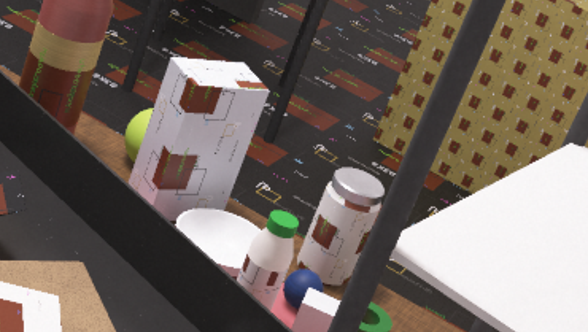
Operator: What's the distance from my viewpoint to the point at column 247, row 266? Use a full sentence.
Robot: The distance from the camera to the point at column 247, row 266 comes out to 4.0 feet.
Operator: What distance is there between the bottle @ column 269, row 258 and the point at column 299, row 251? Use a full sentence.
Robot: The 3D distance between the bottle @ column 269, row 258 and the point at column 299, row 251 comes to 0.6 feet.
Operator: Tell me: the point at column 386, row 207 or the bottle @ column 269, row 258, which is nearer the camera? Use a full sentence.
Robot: Of the point at column 386, row 207 and the bottle @ column 269, row 258, the camera is closer to the point at column 386, row 207.
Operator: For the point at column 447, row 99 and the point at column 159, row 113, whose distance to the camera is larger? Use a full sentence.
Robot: For the point at column 447, row 99 versus the point at column 159, row 113, the deeper object is the point at column 159, row 113.
